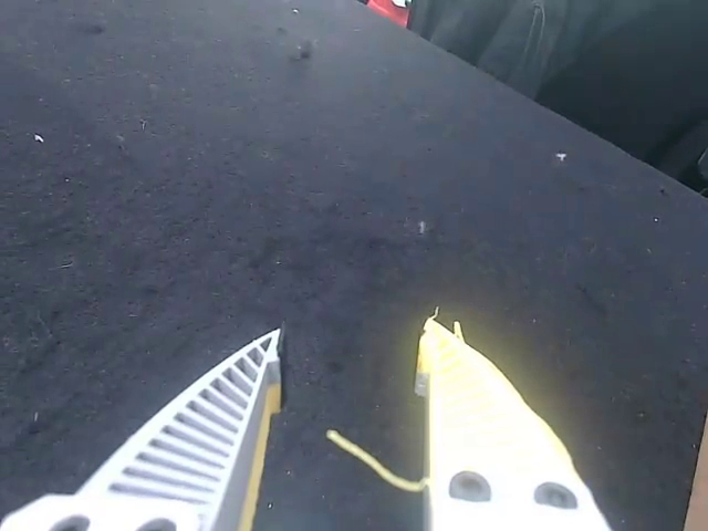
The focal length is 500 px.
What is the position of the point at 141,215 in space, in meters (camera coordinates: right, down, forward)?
(-0.097, -0.022, 0.243)

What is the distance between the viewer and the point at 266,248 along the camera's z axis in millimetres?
247

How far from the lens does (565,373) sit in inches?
9.26

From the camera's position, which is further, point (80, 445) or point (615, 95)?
point (615, 95)

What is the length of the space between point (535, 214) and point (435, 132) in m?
0.089

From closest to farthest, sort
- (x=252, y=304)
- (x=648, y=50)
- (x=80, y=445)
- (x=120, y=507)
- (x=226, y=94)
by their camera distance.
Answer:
1. (x=120, y=507)
2. (x=80, y=445)
3. (x=252, y=304)
4. (x=226, y=94)
5. (x=648, y=50)

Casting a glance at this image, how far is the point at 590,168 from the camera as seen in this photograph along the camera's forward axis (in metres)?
0.354

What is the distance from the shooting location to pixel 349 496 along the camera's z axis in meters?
0.180

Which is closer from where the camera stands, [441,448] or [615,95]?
[441,448]

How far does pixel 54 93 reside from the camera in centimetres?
28.6

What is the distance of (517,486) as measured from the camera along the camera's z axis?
0.253 ft

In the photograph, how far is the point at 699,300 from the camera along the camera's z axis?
0.288 metres

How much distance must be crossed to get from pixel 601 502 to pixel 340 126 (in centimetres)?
24.7

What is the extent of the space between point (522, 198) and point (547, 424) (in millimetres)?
151

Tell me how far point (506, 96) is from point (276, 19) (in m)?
0.193

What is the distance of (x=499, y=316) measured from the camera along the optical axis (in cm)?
24.9

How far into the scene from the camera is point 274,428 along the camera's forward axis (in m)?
0.190

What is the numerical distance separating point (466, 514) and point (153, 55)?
0.337m

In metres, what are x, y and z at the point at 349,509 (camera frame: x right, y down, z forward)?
(0.003, 0.087, 0.177)

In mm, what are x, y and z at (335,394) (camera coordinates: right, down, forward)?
(-2, 55, 204)

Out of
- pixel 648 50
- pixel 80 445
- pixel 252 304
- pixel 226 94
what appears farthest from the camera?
pixel 648 50

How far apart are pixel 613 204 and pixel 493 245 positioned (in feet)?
0.355

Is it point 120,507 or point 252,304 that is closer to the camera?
point 120,507
